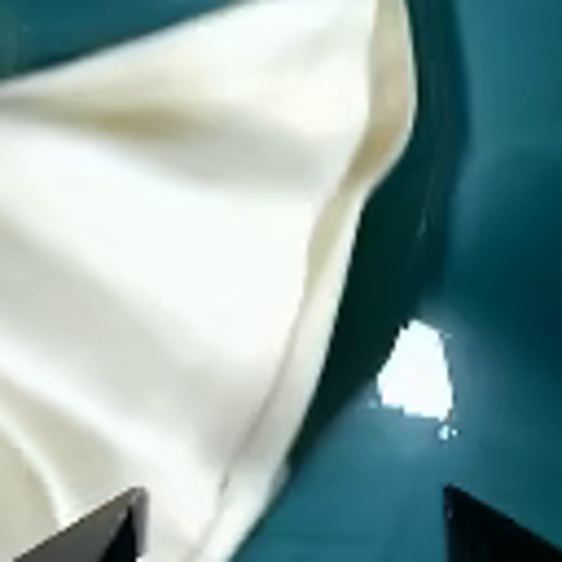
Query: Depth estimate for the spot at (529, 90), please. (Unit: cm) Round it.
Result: about 16 cm
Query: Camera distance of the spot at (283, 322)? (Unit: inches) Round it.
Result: about 7 in
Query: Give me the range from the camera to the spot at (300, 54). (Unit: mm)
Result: about 165 mm
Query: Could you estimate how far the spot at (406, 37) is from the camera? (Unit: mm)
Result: about 158 mm
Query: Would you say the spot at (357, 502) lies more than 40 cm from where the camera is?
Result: nope
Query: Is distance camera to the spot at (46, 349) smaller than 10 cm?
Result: nope
